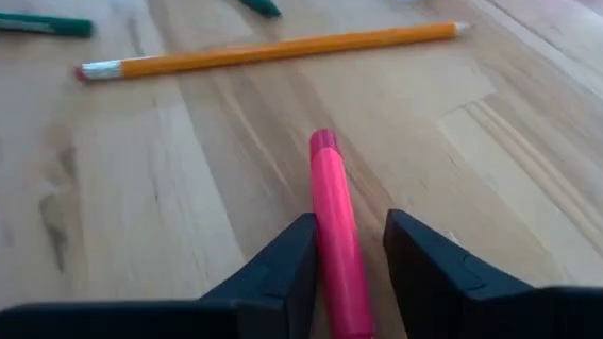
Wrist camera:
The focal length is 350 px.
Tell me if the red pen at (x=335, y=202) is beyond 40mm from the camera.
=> yes
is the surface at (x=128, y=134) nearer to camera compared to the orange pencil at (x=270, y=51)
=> yes
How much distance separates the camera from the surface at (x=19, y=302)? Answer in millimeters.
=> about 93mm
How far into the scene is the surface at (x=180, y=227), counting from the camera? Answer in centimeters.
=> about 10.4cm
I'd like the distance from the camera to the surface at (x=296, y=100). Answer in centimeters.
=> about 13.2cm
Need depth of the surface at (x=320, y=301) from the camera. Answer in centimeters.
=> about 9.5cm
